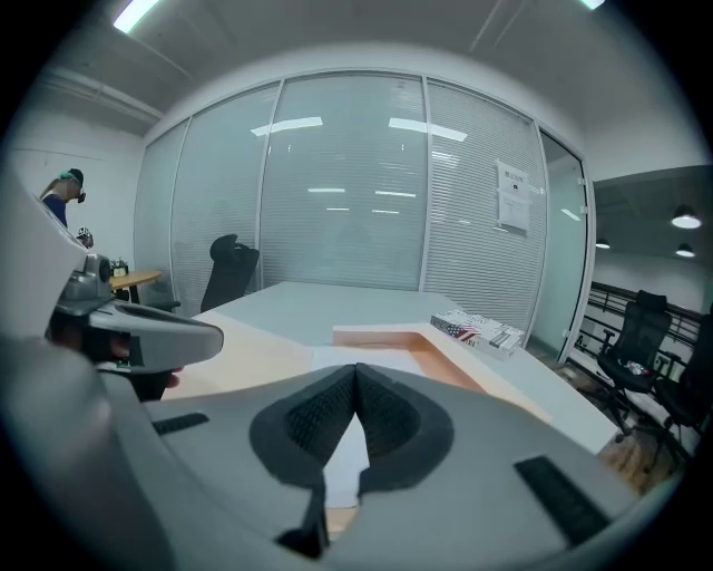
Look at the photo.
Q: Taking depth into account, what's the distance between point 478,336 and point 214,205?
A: 1.712 m
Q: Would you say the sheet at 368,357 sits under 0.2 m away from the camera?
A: Nope
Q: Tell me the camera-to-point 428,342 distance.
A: 0.313 m
